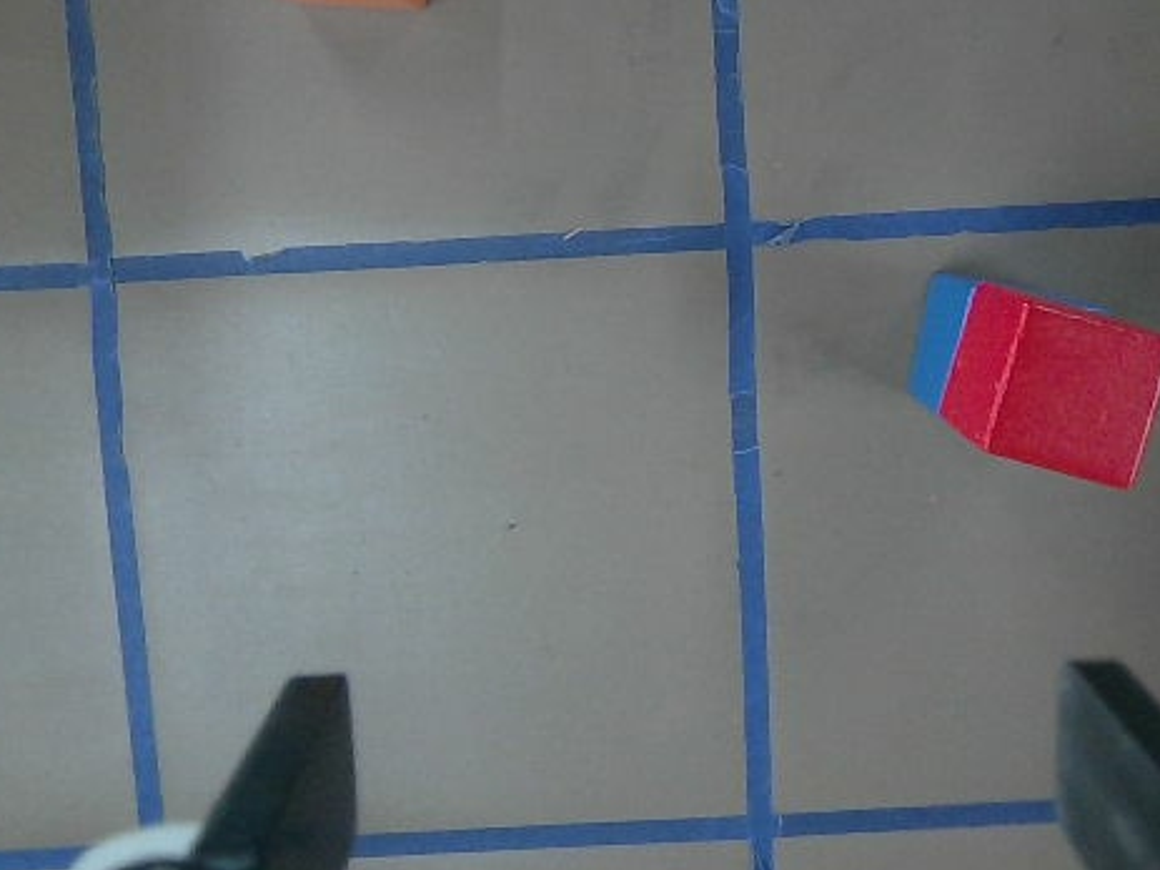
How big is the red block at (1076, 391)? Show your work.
Physical span ≈ 6.3 cm
Edge pixels: (958, 357), (1155, 415)
Span in the image = √((1155 - 958)² + (415 - 357)²) = 205 px
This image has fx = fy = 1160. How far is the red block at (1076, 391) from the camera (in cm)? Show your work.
Distance = focal length × physical span / span in the image = 1160 × 6.3 / 205 = 35.6 cm
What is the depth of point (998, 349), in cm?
36.8
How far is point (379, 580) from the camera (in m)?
0.46
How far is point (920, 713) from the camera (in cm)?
46.5
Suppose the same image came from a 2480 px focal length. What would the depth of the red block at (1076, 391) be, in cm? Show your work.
Distance = focal length × physical span / span in the image = 2480 × 6.3 / 205 = 76.2 cm
